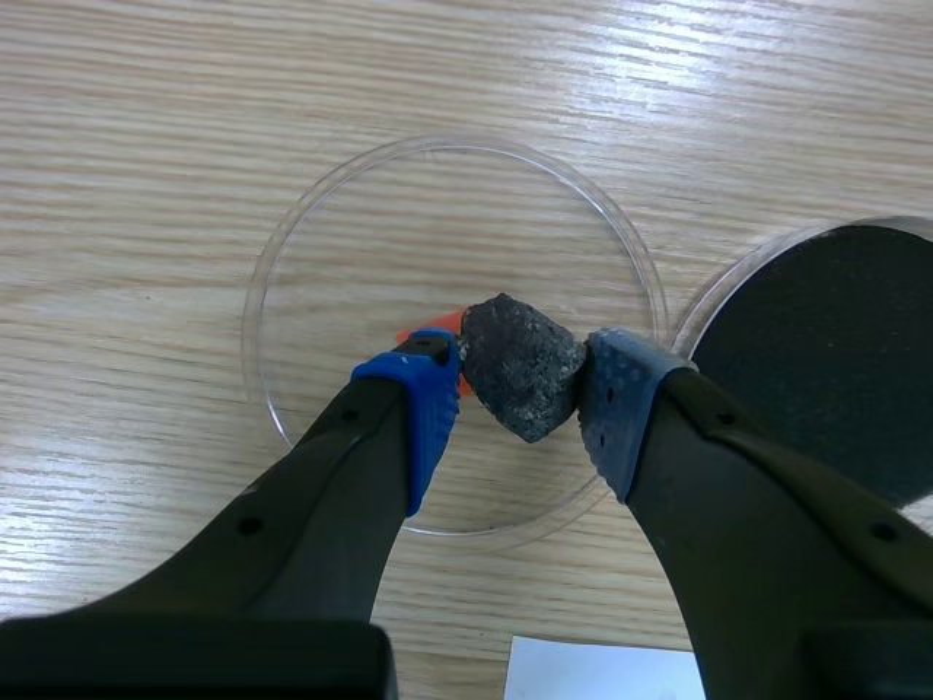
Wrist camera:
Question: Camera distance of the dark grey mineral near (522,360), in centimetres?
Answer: I'd say 13.7 cm.

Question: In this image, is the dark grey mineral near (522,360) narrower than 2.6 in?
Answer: Yep

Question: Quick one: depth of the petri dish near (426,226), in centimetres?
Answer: Its depth is about 13.4 cm.

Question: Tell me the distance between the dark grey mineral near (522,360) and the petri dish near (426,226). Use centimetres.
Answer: Approximately 3.9 cm.

